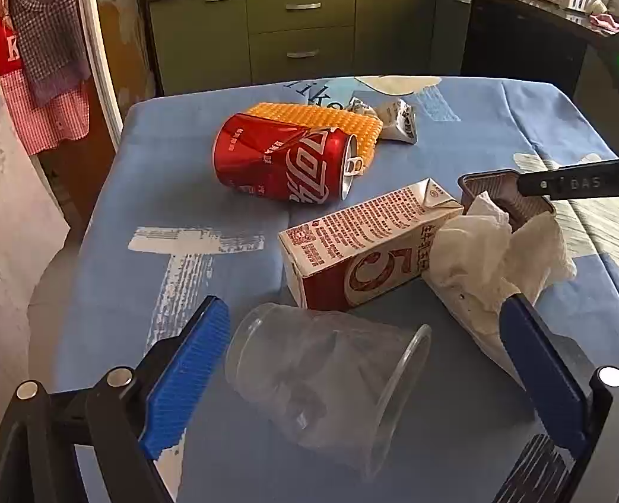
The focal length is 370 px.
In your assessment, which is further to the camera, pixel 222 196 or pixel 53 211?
pixel 53 211

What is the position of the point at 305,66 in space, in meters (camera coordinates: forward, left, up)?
(1.445, 0.036, 0.795)

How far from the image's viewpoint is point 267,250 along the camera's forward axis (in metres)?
0.270

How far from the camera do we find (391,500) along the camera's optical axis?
0.496ft

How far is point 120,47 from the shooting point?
887 millimetres

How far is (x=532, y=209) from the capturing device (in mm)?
260

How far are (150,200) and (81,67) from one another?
744 millimetres

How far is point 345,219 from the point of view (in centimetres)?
21.6

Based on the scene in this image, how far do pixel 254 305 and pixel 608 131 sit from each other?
103.5 centimetres

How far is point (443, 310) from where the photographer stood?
8.90 inches

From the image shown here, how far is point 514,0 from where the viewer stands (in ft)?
2.850

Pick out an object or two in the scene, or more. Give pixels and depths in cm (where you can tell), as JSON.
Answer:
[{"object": "crumpled white tissue", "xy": [494, 256], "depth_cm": 17.8}, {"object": "clear plastic cup", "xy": [331, 384]}, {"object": "dented red cola can", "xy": [283, 164], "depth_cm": 26.4}, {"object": "orange foam net", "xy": [328, 123]}, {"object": "red-and-white milk carton", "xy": [364, 250], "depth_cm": 19.8}, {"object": "torn white wrapper", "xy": [399, 120], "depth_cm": 35.6}]

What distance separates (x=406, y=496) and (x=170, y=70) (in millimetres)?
1583

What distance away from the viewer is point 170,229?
29.0 cm

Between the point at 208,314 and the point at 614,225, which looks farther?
the point at 614,225

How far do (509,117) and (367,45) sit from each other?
1268 mm

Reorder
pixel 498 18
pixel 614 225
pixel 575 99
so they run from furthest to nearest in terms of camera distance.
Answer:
pixel 498 18 → pixel 575 99 → pixel 614 225

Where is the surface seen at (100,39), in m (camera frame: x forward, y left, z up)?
(0.687, 0.544, 0.493)
